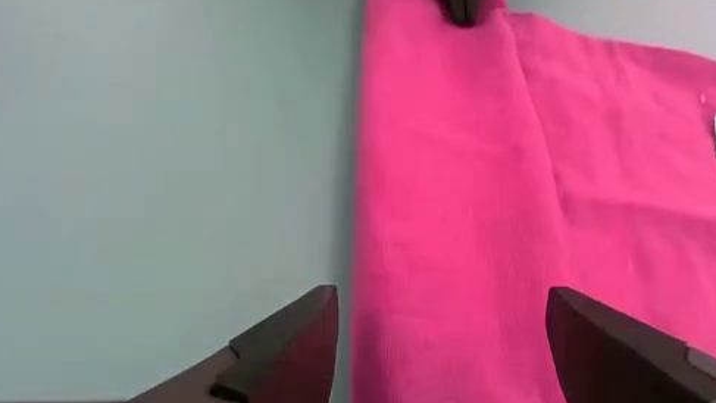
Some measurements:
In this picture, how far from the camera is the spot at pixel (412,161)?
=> 19.0 cm
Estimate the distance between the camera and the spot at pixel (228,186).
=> 16.6 cm
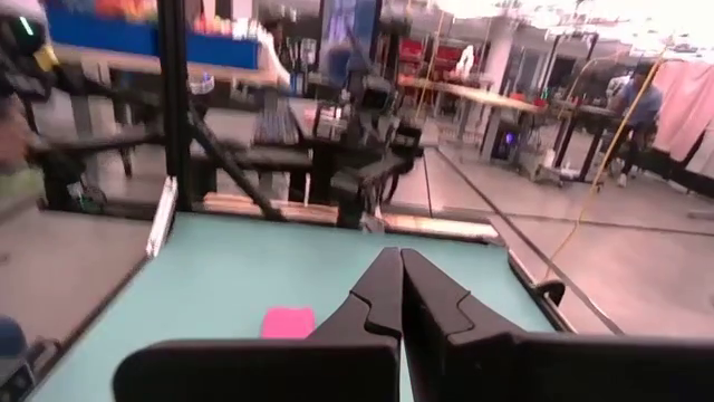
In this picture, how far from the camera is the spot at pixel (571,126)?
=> 493.5 cm
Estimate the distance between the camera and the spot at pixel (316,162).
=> 118.6 cm
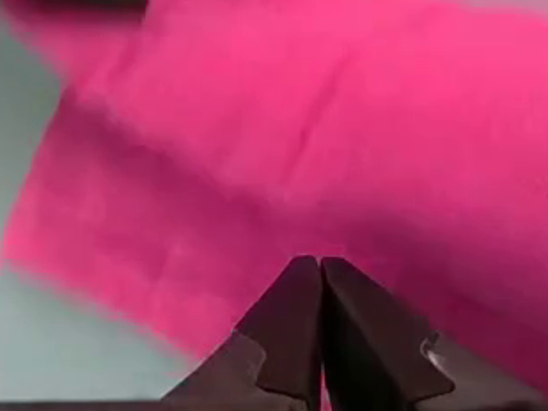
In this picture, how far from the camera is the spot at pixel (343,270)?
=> 10.0 cm
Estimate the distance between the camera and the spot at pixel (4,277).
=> 19.9 cm
